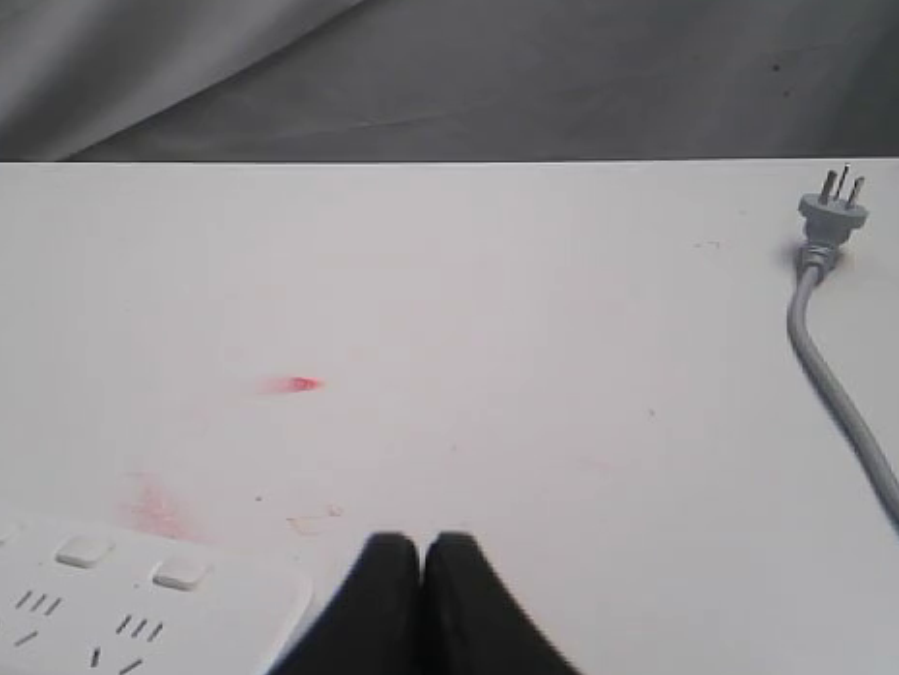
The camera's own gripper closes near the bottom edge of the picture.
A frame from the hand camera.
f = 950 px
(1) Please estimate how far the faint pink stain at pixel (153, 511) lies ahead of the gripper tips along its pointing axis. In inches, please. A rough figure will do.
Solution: 10
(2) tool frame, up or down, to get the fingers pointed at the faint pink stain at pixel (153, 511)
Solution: down
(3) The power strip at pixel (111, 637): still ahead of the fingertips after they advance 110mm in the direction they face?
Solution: yes
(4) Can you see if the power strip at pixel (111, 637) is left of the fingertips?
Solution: yes
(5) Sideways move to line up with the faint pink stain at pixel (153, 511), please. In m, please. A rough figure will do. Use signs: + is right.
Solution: -0.11
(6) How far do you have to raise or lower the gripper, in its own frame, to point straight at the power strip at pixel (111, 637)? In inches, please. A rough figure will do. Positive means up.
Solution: -4
